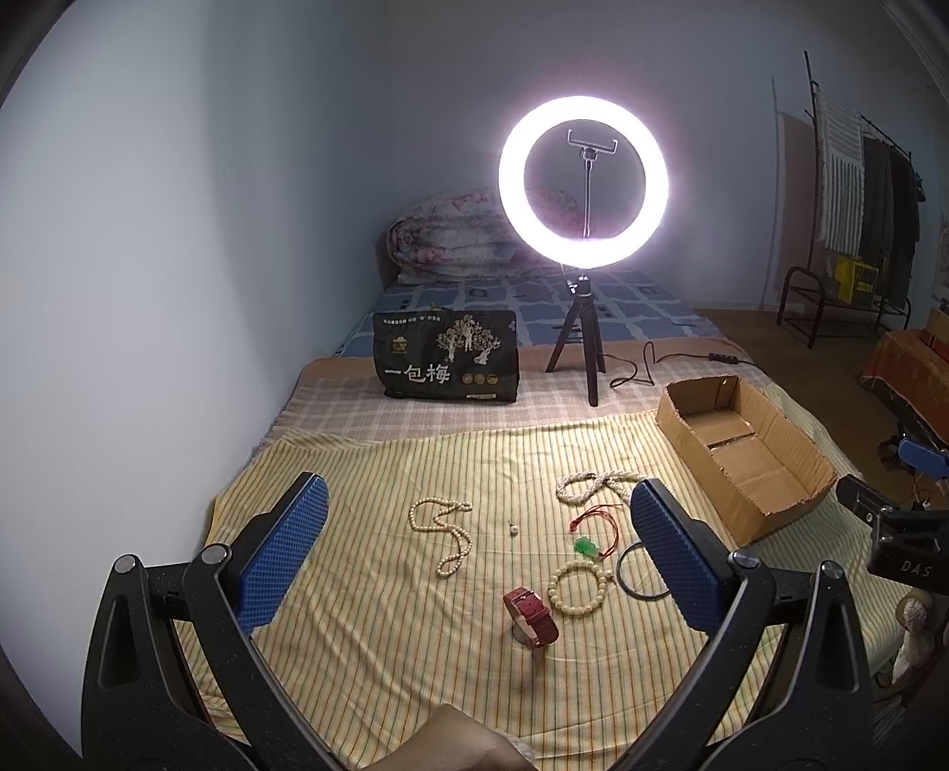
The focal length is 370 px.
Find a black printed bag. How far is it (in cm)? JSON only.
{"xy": [445, 356], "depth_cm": 58.2}
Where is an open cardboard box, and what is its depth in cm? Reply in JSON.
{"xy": [742, 451], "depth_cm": 41.9}
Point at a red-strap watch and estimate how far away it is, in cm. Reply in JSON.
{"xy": [531, 617], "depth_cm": 24.0}
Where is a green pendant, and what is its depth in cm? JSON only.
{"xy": [588, 546], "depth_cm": 34.0}
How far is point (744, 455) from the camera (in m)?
0.41
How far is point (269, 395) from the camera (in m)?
0.57
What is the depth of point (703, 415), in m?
0.50
